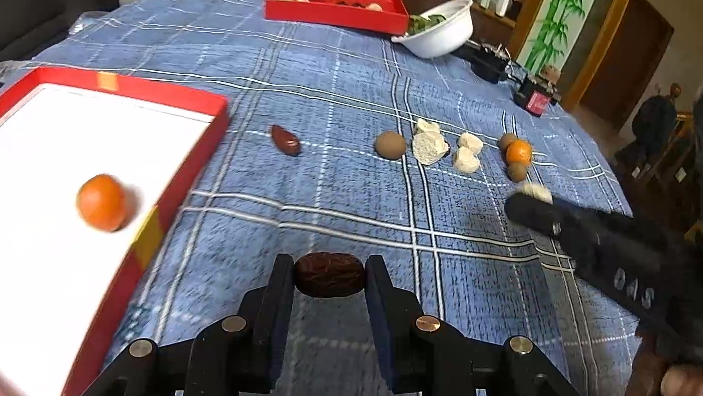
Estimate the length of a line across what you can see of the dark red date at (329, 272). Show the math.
Physical size ≈ 1.8 cm
Endpoints: (329, 252), (329, 298)
Apparent size = 298 - 252 = 46 px
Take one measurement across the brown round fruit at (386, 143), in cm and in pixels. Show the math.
Physical size ≈ 2.7 cm
Endpoints: (375, 138), (405, 152)
Apparent size = sqrt((405 - 375)^2 + (152 - 138)^2) = 33 px
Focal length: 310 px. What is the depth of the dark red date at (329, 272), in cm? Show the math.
Distance = focal length * physical size / apparent size = 310 * 1.8 / 46 = 12.1 cm
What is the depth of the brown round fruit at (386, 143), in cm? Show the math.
Distance = focal length * physical size / apparent size = 310 * 2.7 / 33 = 25.4 cm
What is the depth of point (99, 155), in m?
0.192
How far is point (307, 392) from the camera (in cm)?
12.5
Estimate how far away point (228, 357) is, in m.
0.068
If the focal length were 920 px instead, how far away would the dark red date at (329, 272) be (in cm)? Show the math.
Distance = focal length * physical size / apparent size = 920 * 1.8 / 46 = 36.0 cm
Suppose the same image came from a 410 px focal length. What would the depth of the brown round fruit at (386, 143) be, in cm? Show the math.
Distance = focal length * physical size / apparent size = 410 * 2.7 / 33 = 33.5 cm
